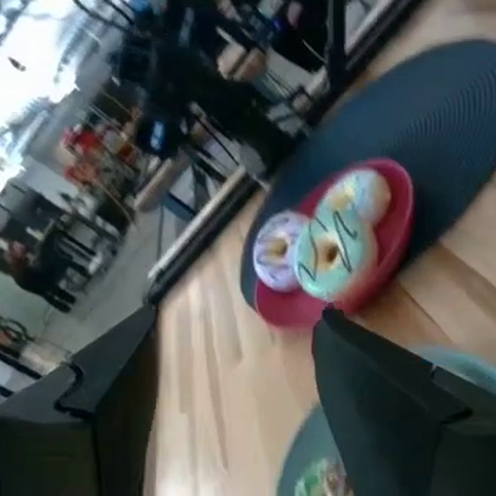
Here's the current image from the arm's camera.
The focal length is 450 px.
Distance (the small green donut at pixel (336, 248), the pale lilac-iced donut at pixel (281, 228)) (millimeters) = 95
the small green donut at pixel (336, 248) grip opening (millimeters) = 80
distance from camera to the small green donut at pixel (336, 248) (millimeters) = 404
